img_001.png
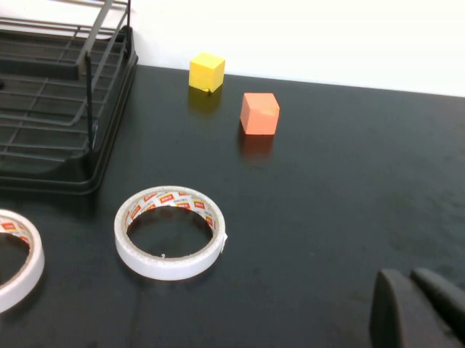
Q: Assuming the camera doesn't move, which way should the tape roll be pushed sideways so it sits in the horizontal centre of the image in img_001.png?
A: right
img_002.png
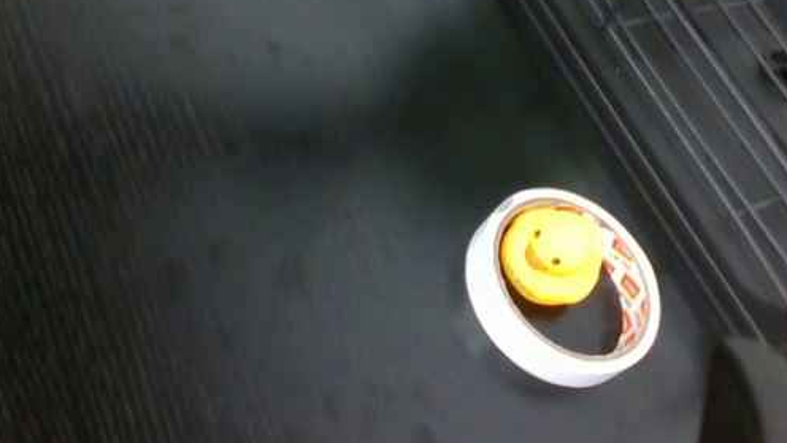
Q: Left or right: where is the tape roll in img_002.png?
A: right
